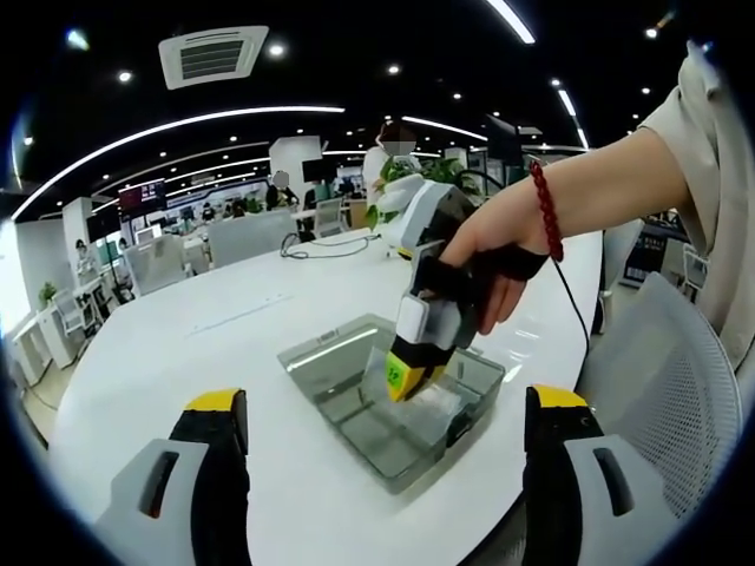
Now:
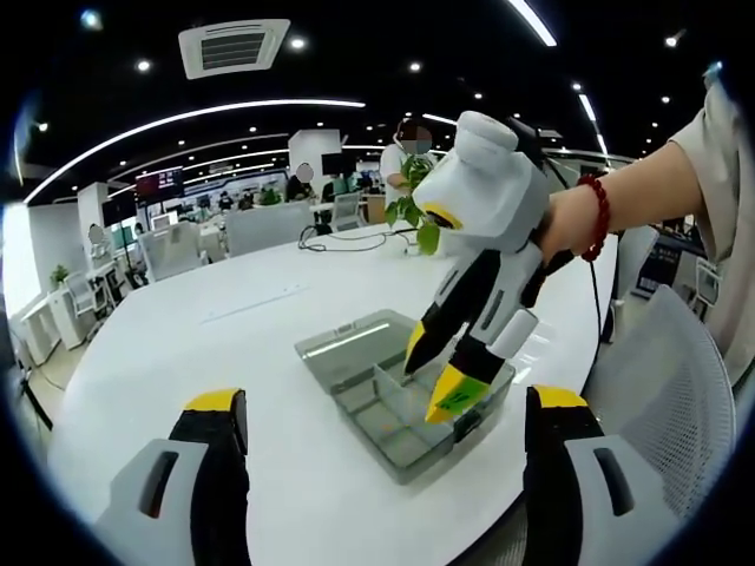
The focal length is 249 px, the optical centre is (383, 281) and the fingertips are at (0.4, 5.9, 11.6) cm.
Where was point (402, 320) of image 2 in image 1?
[386, 324]
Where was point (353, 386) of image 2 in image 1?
[337, 394]
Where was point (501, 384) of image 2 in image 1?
[491, 384]
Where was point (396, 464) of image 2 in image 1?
[385, 473]
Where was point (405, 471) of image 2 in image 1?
[394, 480]
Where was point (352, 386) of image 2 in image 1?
[336, 394]
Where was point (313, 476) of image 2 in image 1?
[302, 489]
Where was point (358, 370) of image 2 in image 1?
[341, 378]
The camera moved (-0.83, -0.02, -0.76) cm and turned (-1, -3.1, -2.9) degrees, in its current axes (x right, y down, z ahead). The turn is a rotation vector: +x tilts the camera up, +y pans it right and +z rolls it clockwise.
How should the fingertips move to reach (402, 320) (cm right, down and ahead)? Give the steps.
Match in image 1: (386, 324)
Lens distortion: small
Without the rotation = (386, 324) rotated by (1, 3.1, 2.9) degrees = (397, 320)
Disparity in x = 397 - 402 = -5 px, too small to triangulate
Depth by eye: about 37.0 cm
Right of the camera = (x - centre x) * depth / focal length = (402 - 383) * 37.0 / 249 = 2.8 cm
Down from the camera = (y - centre y) * depth / focal length = (320 - 281) * 37.0 / 249 = 5.8 cm
Offset = (right, down, depth) - fingertips = (2.8, 5.8, 37.0) - (0.4, 5.9, 11.6) = (2.4, -0.1, 25.4) cm
Between the fingers? no
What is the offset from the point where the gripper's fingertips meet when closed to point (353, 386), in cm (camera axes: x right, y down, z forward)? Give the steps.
Match in image 1: (337, 394)
Lens distortion: small
Without the rotation = (337, 394) rotated by (1, 3.1, 2.9) degrees = (346, 386)
Disparity in x = 346 - 353 = -7 px, too small to triangulate
Depth by eye: about 24.7 cm
Right of the camera: about -3.3 cm
Down from the camera: about 11.1 cm
Offset = (right, down, depth) - fingertips = (-3.3, 11.1, 24.7) - (0.4, 5.9, 11.6) = (-3.7, 5.2, 13.1) cm
Between the fingers? no
